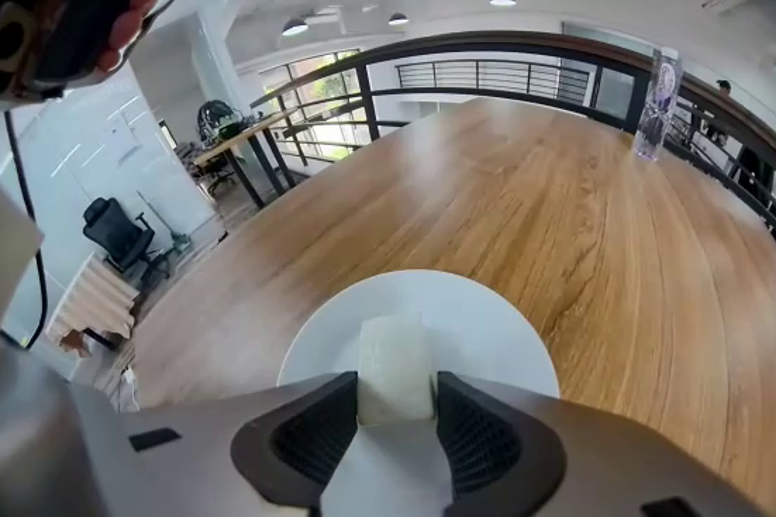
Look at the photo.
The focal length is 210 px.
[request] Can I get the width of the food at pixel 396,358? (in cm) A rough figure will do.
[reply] The food at pixel 396,358 is approximately 4 centimetres in width.
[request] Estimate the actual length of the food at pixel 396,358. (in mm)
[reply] The estimated length of the food at pixel 396,358 is 51 millimetres.
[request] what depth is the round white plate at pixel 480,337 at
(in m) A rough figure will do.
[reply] The range from the camera to the round white plate at pixel 480,337 is 0.11 metres.
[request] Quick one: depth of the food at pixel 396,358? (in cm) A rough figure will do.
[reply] The camera is separated from the food at pixel 396,358 by 10 centimetres.
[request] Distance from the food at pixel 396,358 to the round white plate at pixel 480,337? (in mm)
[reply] The distance from the round white plate at pixel 480,337 to the food at pixel 396,358 is 49 millimetres.
